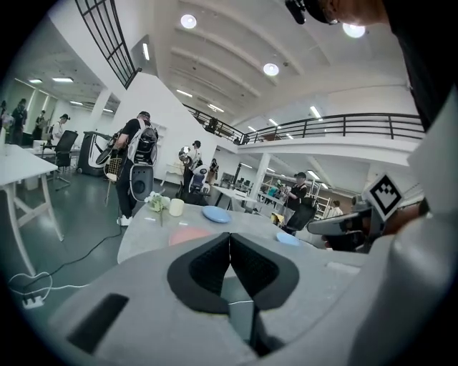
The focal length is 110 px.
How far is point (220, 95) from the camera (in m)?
6.092
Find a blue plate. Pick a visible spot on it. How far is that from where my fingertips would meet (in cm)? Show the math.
Where the fingertips would meet: at (236, 230), depth ≈ 11.0 cm
Blue plate: at (215, 214), depth ≈ 87.6 cm
Forward = object depth − fingertip depth = 87.6 − 11.0 = 76.6 cm
Right of the fingertips ≈ -11.6 cm
Down from the fingertips ≈ 22.9 cm
Distance = √(forward² + right² + down²) = √(76.6² + (-11.6)² + 22.9²) = 80.8 cm
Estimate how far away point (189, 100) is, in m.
6.523
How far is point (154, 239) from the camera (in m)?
0.382
